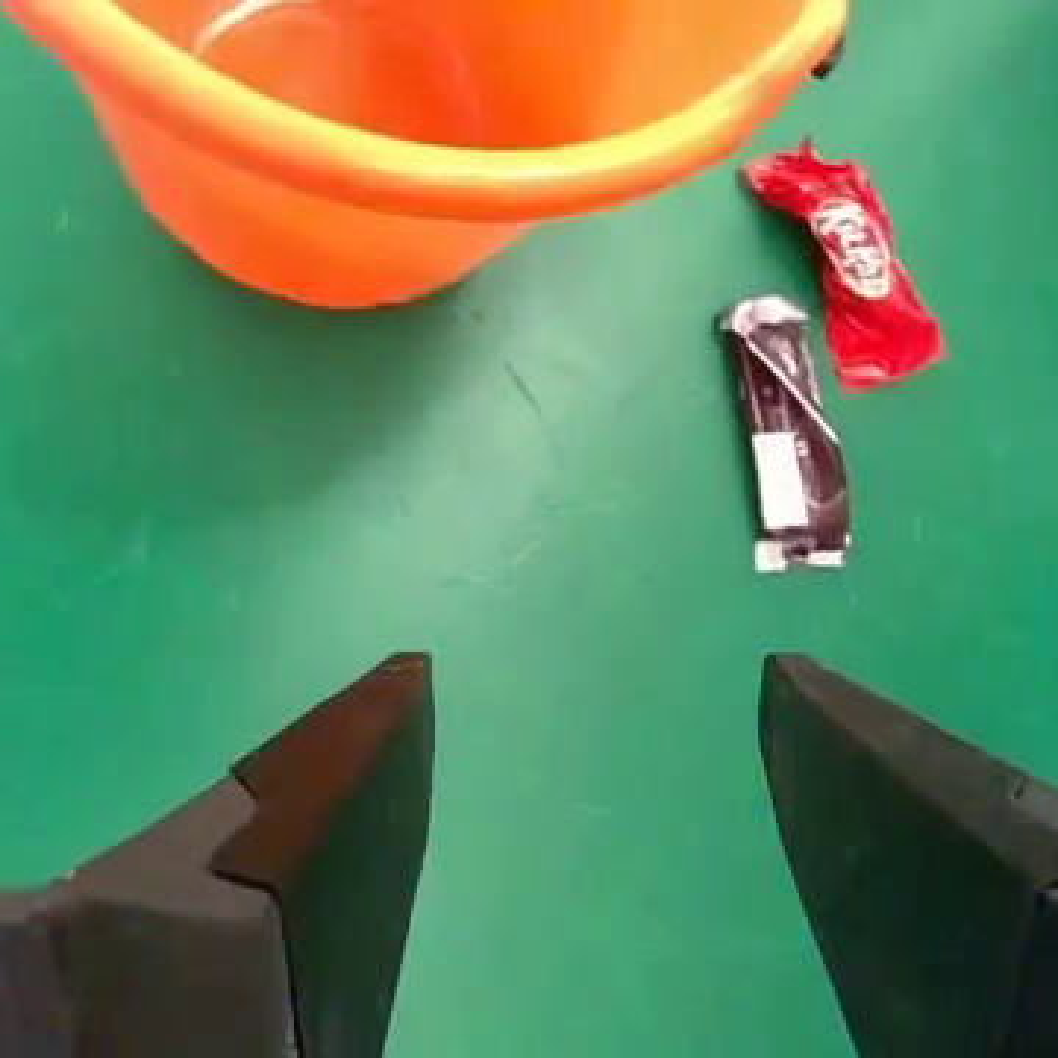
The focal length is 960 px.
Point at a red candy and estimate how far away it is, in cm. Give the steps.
Position in the image: (847, 251)
Opposite edges: (797, 151), (901, 377)
Span in pixels = √((901 - 797)² + (377 - 151)²) = 249 px
Actual span ≈ 8.2 cm
Depth = focal length × actual span / span in pixels = 960 × 8.2 / 249 = 31.6 cm
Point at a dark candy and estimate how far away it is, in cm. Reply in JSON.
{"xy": [783, 427], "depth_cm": 29.7}
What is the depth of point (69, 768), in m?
0.234
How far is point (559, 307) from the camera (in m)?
0.290
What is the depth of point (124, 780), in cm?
23.7
